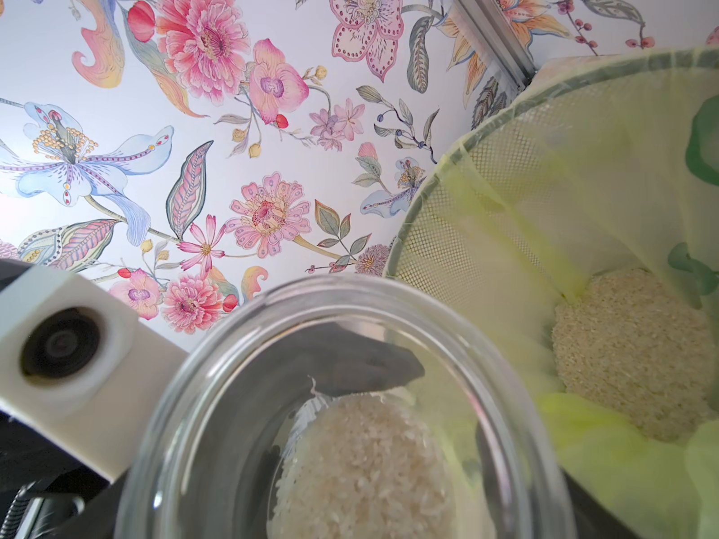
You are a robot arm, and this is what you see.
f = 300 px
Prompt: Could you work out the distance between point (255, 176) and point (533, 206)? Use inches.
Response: Approximately 16.3 in

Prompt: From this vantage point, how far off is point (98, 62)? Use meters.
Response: Approximately 0.361 m

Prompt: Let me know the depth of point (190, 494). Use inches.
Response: Approximately 2.7 in

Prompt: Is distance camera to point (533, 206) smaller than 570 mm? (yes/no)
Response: Yes

